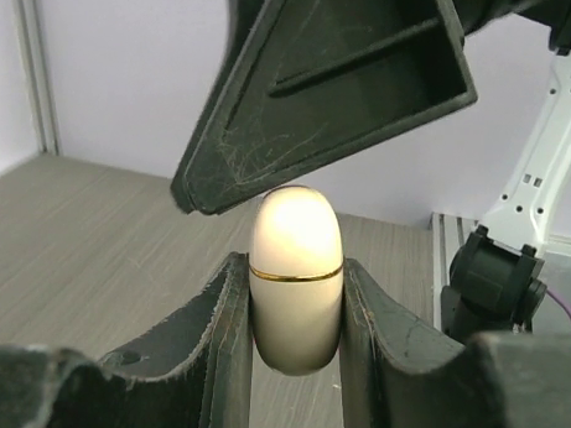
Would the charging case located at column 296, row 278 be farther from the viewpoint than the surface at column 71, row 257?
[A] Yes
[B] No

[B] No

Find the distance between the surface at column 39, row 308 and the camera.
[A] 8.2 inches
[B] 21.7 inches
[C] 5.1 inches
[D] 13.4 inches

[B] 21.7 inches

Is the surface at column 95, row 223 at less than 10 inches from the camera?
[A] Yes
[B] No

[B] No

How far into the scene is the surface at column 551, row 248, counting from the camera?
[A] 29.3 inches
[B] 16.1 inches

[A] 29.3 inches

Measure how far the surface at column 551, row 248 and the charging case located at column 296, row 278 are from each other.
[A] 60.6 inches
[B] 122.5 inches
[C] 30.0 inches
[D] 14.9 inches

[C] 30.0 inches

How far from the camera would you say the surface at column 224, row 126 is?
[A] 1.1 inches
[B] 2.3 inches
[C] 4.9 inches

[C] 4.9 inches

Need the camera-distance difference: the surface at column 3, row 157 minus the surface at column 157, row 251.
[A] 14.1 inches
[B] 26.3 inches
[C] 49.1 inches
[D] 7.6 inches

[D] 7.6 inches

